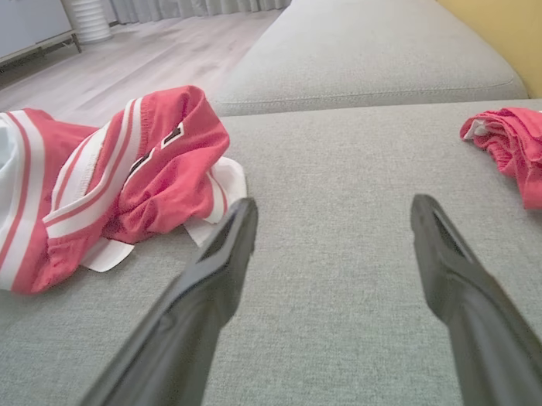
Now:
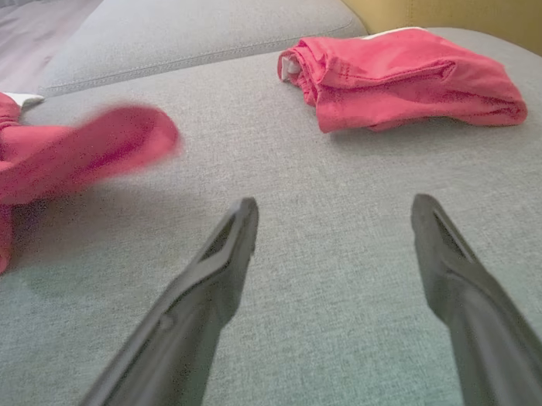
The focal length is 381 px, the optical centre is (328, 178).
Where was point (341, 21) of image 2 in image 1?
[503, 77]
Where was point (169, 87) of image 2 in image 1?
[349, 127]
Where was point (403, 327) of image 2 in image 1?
out of view
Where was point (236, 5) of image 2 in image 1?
[397, 49]
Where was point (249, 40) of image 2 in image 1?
[408, 85]
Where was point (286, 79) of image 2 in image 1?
[469, 139]
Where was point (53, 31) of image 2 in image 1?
[208, 44]
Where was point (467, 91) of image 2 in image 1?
out of view
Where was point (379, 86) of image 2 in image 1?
out of view
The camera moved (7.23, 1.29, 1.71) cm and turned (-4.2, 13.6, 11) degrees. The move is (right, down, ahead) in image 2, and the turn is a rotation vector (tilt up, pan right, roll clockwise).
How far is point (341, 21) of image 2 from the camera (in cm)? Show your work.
Same point in image 1: (503, 77)
Lens distortion: small
Corrected for the turn = (503, 77) rotated by (4.2, -13.6, -11) degrees = (382, 33)
Disparity in x = 382 - 341 = 41 px
Pixels from centre = 382 - 328 = 54 px
Depth = (focal length * move right - pixels from centre * move ahead) / disparity = (381 * 7.23 - 54 * 1.71) / 41 = (2754.63 - 92.34) / 41 = 2662.29 / 41 = 64.9 cm
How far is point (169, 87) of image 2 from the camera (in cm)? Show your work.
Same point in image 1: (349, 127)
Lens distortion: small
Corrected for the turn = (349, 127) rotated by (4.2, -13.6, -11) degrees = (245, 103)
Disparity in x = 245 - 169 = 76 px
Pixels from centre = 245 - 328 = -83 px
Depth = (focal length * move right - pixels from centre * move ahead) / disparity = (381 * 7.23 - (-83) * 1.71) / 76 = (2754.63 - (-141.93)) / 76 = 2896.56 / 76 = 38.1 cm
